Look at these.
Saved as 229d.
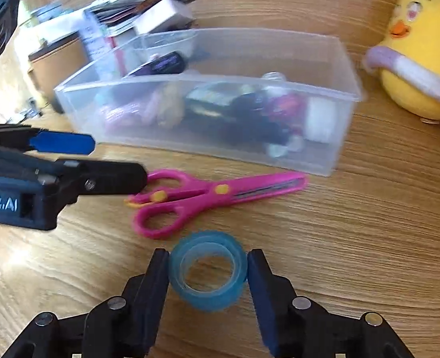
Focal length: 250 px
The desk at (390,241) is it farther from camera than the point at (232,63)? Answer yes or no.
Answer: No
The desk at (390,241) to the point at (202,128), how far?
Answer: 6.3 in
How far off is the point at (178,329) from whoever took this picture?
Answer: 4.5 in
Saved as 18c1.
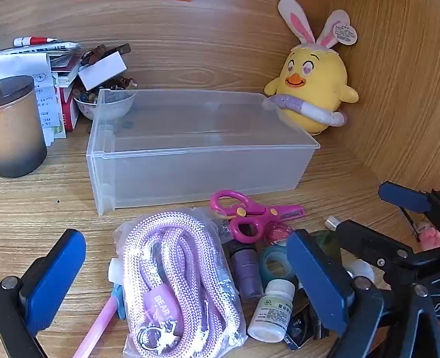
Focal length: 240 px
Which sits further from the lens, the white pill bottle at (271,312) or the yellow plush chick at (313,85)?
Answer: The yellow plush chick
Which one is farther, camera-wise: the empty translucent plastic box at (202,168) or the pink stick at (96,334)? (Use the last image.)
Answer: The empty translucent plastic box
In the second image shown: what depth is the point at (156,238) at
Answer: 7.0 in
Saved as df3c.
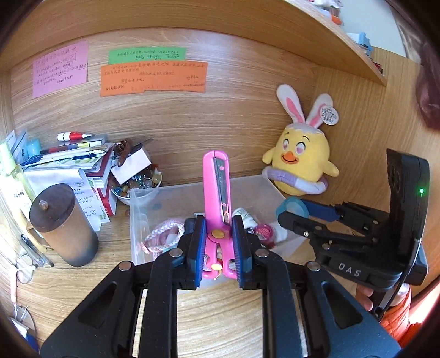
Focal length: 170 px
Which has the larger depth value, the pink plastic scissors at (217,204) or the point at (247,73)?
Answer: The point at (247,73)
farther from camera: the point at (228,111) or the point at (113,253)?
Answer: The point at (228,111)
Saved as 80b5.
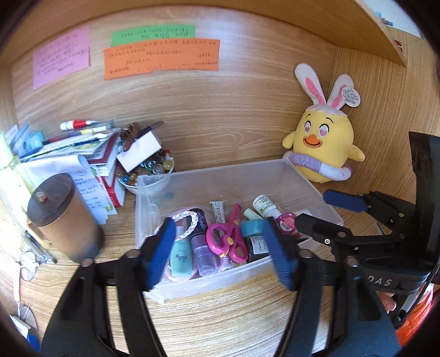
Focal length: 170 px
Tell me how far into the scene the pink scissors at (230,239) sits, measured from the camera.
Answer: 7.5 in
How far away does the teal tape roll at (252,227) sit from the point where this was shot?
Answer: 8.3 in
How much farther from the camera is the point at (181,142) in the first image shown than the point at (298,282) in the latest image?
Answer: 5.8 in
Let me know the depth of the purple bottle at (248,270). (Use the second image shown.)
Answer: 7.6 in
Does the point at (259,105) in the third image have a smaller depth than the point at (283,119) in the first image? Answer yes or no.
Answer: No
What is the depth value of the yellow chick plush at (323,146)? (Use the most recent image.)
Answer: 11.6 in
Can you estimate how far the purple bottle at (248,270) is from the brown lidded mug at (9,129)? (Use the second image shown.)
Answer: 11.4 in
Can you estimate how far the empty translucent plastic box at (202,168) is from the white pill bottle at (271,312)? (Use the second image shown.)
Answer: 5.8 in
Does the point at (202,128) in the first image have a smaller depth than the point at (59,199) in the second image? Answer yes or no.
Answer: Yes
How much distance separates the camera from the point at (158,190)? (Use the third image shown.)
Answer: 10.4 in
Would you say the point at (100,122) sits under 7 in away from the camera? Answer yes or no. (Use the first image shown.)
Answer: No
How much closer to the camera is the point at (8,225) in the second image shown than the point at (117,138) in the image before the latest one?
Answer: 4.5 in
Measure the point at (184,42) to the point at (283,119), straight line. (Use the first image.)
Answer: 8.2 in
